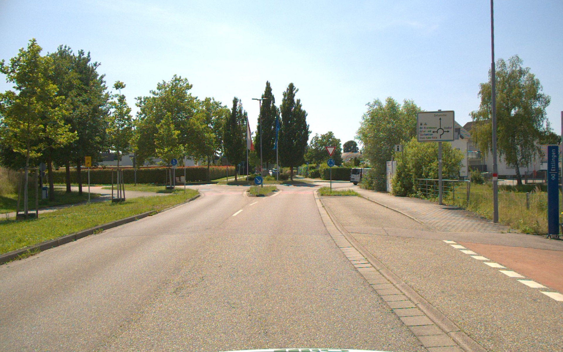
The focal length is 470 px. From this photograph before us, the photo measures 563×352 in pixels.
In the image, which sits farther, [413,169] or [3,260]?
[413,169]

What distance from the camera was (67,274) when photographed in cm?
749

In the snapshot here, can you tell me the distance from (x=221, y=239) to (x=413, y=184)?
18272 mm

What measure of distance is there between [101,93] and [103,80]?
3.14ft

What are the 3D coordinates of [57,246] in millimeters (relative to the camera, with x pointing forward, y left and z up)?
(10677, 5144, -1575)

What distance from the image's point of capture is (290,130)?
5678 cm

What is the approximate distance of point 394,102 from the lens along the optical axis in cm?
3523

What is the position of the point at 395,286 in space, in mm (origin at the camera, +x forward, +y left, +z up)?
(6547, -1512, -1487)

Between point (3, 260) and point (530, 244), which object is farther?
point (530, 244)

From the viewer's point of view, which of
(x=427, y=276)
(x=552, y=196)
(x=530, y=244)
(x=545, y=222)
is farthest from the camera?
(x=552, y=196)

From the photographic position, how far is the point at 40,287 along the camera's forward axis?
21.7 feet

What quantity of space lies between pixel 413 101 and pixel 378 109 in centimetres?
303

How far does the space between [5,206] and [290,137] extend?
3265 centimetres

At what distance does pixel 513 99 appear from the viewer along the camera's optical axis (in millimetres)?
50947

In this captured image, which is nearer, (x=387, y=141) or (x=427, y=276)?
(x=427, y=276)

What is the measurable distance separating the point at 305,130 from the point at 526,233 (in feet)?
150

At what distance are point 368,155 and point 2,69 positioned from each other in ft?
90.2

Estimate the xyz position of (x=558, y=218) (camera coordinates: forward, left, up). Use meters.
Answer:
(12.31, -7.08, -1.13)

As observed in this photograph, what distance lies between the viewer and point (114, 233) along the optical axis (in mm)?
12855

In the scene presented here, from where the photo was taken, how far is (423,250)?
32.0ft

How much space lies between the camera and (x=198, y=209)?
2187 centimetres

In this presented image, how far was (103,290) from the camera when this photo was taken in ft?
21.0

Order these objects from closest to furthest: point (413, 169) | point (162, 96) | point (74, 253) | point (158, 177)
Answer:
point (74, 253), point (413, 169), point (162, 96), point (158, 177)
